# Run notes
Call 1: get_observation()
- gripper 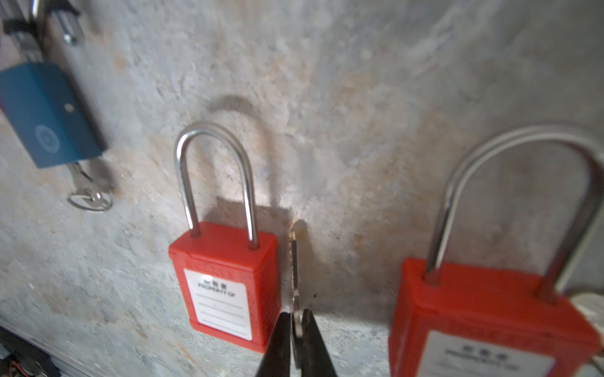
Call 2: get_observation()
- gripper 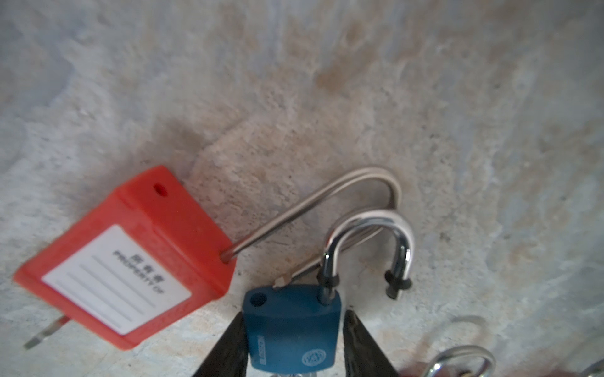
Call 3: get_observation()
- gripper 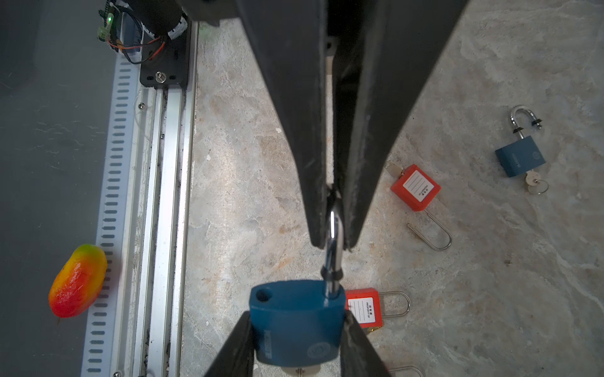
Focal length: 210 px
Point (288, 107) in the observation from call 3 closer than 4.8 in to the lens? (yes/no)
yes
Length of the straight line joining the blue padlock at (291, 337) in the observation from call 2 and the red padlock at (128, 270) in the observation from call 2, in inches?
around 2.2 in
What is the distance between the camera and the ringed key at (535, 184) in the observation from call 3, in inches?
around 11.0 in
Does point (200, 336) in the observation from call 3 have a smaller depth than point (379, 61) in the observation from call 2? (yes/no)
no
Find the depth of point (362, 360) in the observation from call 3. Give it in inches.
around 2.5 in
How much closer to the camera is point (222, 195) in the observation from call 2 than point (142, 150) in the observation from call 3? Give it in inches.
9.7 in
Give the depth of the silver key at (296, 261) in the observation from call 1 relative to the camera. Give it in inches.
around 3.4 in
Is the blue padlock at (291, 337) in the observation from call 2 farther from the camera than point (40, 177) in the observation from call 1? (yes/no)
no
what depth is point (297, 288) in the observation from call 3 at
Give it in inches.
around 3.2 in
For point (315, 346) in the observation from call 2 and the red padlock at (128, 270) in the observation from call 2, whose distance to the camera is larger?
point (315, 346) in the observation from call 2
